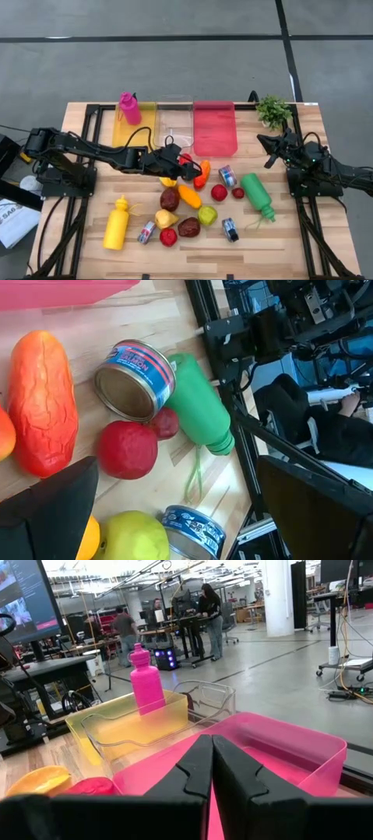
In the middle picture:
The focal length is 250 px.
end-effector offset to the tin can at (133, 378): 3.5 centimeters left; 1.2 centimeters up; 15.1 centimeters forward
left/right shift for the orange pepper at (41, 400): 9.9 centimeters left
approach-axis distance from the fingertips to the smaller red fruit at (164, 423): 20.5 centimeters
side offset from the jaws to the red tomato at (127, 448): 4.0 centimeters left
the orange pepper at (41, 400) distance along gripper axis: 8.8 centimeters
